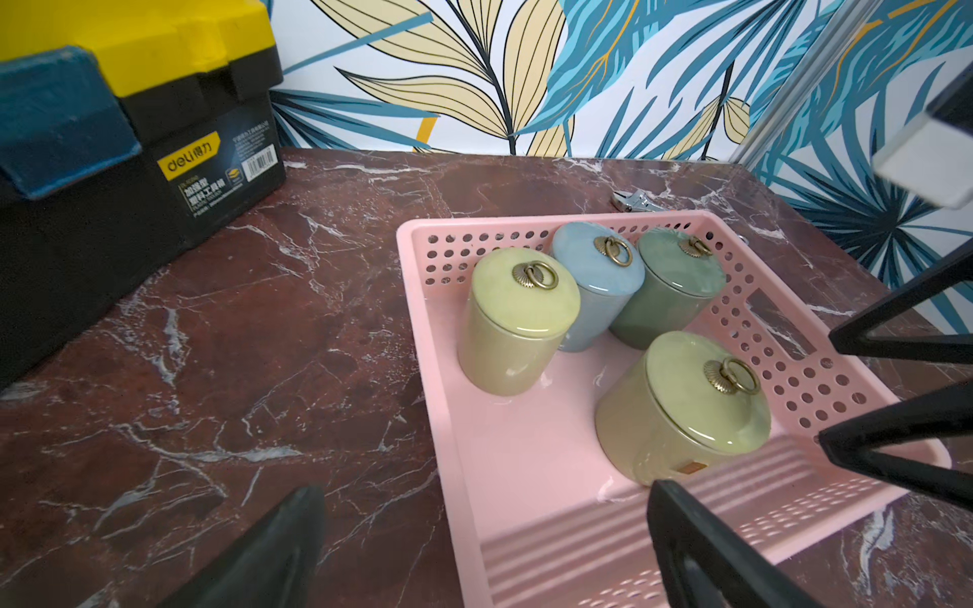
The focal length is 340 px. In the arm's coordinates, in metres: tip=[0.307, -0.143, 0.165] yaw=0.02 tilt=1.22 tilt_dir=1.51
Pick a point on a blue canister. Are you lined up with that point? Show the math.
Blue canister: at (589, 248)
Where the gripper would land, going straight down: (450, 543)
Offset right in the picture ≈ 0.096 m
Offset up in the picture ≈ 0.186 m
Picture right, in the arm's axes = (cos(yaw), sin(yaw)) = (cos(0.02), sin(0.02)) = (1.000, 0.020)
Picture up, in the arm's axes = (-sin(yaw), cos(yaw)) = (-0.020, 1.000)
Move = offset right × picture right + offset up × picture up = 0.096 × (1.000, 0.020) + 0.186 × (-0.020, 1.000) = (0.092, 0.188) m
New position = tip + move = (0.307, -0.143) + (0.092, 0.188) = (0.399, 0.045) m
Length of the move = √(0.092² + 0.188²) = 0.209 m
Lined up (within 0.02 m)? 0.209 ≥ 0.02, so no
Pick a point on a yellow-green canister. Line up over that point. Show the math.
Yellow-green canister: at (684, 414)
Where the gripper would land, going straight down: (450, 543)
Offset right in the picture ≈ 0.133 m
Offset up in the picture ≈ 0.062 m
Picture right, in the arm's axes = (cos(yaw), sin(yaw)) = (cos(0.02), sin(0.02)) = (1.000, 0.020)
Picture up, in the arm's axes = (-sin(yaw), cos(yaw)) = (-0.020, 1.000)
Move = offset right × picture right + offset up × picture up = 0.133 × (1.000, 0.020) + 0.062 × (-0.020, 1.000) = (0.132, 0.065) m
New position = tip + move = (0.307, -0.143) + (0.132, 0.065) = (0.439, -0.078) m
Length of the move = √(0.132² + 0.065²) = 0.147 m
Lined up before the move (within 0.02 m)? 0.147 ≥ 0.02, so no
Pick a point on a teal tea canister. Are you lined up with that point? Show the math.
Teal tea canister: at (684, 273)
Where the gripper would land, going straight down: (450, 543)
Offset right in the picture ≈ 0.181 m
Offset up in the picture ≈ 0.180 m
Picture right, in the arm's axes = (cos(yaw), sin(yaw)) = (cos(0.02), sin(0.02)) = (1.000, 0.020)
Picture up, in the arm's axes = (-sin(yaw), cos(yaw)) = (-0.020, 1.000)
Move = offset right × picture right + offset up × picture up = 0.181 × (1.000, 0.020) + 0.180 × (-0.020, 1.000) = (0.177, 0.184) m
New position = tip + move = (0.307, -0.143) + (0.177, 0.184) = (0.484, 0.041) m
Length of the move = √(0.177² + 0.184²) = 0.255 m
Lined up (within 0.02 m)? 0.255 ≥ 0.02, so no
